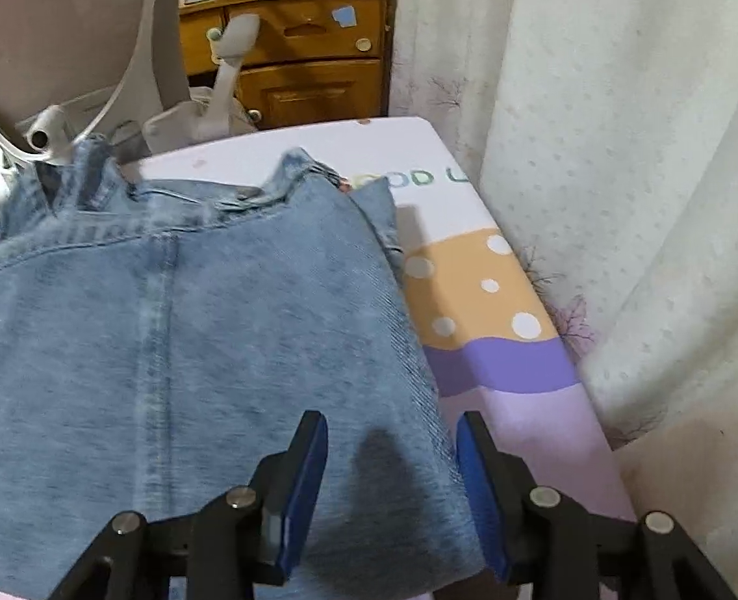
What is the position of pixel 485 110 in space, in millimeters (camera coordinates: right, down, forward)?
(154, -259, 480)

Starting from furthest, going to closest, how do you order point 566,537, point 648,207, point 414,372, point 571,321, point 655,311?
1. point 571,321
2. point 648,207
3. point 655,311
4. point 414,372
5. point 566,537

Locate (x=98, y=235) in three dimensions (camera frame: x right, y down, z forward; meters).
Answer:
(-0.185, -0.046, 0.224)

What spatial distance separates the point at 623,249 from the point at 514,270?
13.5cm

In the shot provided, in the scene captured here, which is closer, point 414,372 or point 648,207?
point 414,372

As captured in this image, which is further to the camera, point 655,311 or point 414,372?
point 655,311

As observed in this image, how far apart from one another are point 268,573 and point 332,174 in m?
0.218

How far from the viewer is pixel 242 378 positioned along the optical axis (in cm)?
16.7

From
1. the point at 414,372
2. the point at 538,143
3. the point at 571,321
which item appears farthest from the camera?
the point at 571,321

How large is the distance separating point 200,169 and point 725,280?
373mm

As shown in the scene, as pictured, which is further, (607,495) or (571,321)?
(571,321)

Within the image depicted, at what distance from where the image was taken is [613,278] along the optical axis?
30.8 cm

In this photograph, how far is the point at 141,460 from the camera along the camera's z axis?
14.0cm

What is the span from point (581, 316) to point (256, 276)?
0.317 meters

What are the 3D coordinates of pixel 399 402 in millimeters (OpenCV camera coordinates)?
(11, 39, 149)

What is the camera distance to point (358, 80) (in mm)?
832

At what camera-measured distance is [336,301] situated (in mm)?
185

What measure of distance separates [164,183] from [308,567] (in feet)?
0.930

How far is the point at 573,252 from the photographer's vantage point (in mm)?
332

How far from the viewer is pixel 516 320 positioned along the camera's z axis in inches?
8.51

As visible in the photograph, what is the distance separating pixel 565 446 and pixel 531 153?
246 millimetres

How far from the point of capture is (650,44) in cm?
16.8

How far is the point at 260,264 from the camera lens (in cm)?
20.9
